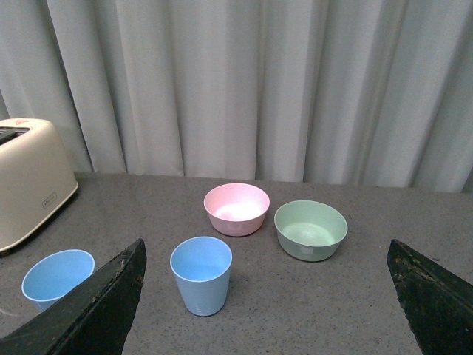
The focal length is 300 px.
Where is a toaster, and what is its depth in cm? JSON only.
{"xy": [38, 181], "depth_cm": 51.8}
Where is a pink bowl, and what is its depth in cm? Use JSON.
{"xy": [237, 207], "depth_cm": 58.5}
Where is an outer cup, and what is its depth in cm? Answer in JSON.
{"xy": [201, 260], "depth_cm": 40.9}
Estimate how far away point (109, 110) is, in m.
0.622
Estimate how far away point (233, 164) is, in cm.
67.1
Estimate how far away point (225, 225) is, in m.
0.496
